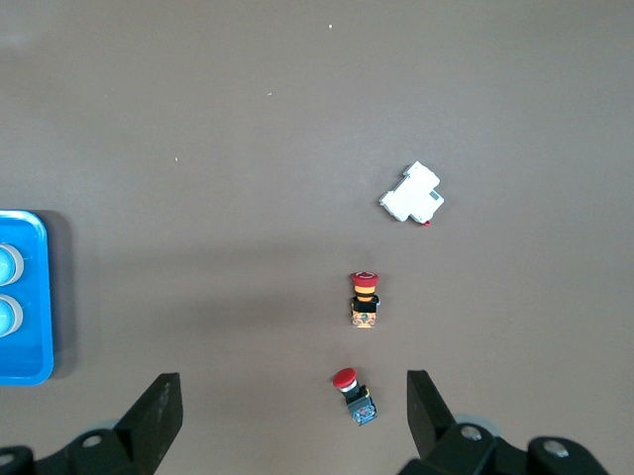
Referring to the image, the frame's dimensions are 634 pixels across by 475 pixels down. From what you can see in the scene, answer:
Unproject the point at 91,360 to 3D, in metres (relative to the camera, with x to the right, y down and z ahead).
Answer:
(-0.358, 0.192, 0.598)

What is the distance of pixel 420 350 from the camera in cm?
58.6

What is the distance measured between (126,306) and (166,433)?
516 millimetres

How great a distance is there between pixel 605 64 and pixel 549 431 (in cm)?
55.5

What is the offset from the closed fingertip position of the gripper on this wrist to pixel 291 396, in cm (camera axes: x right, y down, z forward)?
(-3.2, 18.6, 43.4)

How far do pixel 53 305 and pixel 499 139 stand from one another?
720 mm

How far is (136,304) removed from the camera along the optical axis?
58.8 cm

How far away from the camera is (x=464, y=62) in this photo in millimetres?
544

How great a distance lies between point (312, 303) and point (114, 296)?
306mm

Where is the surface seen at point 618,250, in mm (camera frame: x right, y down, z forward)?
(446, 18, 565)

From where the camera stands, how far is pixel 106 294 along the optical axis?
587mm

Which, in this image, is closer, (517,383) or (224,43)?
(224,43)

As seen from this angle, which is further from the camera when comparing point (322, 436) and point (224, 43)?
point (322, 436)

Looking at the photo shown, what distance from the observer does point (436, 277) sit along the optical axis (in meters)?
0.57

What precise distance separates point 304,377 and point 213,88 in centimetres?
45.5

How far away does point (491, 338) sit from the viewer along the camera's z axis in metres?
0.58

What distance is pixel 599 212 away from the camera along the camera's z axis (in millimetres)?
560

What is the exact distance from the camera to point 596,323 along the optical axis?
0.58 m

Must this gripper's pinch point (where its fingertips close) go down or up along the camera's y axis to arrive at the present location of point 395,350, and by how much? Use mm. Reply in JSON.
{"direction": "down", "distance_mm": 112}

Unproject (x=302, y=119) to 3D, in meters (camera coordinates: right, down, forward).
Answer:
(-0.024, -0.174, 0.556)

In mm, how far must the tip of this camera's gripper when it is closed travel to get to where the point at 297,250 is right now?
414

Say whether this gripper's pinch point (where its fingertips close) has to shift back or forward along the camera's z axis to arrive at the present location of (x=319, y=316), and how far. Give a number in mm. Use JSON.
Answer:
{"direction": "forward", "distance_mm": 420}

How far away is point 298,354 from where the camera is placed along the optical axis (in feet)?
1.94

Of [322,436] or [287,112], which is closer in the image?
[287,112]

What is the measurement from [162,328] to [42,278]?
0.18 meters
